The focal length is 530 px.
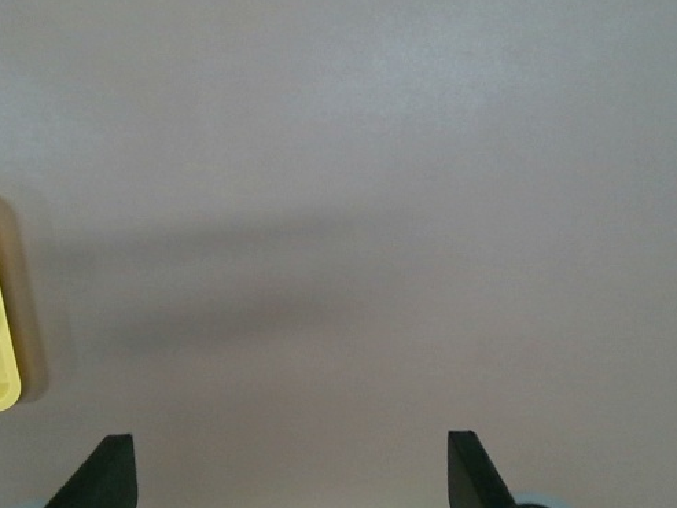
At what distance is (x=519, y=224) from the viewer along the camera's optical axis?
0.60 metres

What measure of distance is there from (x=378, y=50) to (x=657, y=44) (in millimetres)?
292

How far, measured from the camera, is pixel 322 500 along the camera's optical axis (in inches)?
26.97

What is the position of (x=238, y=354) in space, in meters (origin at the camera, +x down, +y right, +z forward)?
(0.122, -0.122, 0.644)

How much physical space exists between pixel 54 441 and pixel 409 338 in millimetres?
476

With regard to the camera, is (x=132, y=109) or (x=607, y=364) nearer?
(x=132, y=109)

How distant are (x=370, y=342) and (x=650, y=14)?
0.46 metres

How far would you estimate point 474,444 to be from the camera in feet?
0.45

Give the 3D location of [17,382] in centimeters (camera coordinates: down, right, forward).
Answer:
(15.4, -38.4, 62.3)

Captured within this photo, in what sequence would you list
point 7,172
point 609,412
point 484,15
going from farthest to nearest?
point 609,412
point 7,172
point 484,15

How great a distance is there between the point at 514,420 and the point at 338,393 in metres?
0.22

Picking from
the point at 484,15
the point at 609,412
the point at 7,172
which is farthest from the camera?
the point at 609,412

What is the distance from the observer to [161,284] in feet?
2.06

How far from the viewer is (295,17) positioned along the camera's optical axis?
55.9cm

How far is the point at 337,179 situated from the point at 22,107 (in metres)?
0.36

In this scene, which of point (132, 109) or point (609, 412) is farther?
point (609, 412)

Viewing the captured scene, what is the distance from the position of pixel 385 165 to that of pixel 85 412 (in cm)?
48.4

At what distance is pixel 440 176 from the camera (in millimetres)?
592

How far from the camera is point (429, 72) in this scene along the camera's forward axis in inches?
22.37

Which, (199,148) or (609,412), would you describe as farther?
(609,412)

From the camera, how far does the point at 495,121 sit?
578mm

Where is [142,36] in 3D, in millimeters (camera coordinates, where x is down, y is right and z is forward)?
(-236, -213, 566)

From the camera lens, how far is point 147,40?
1.860 ft
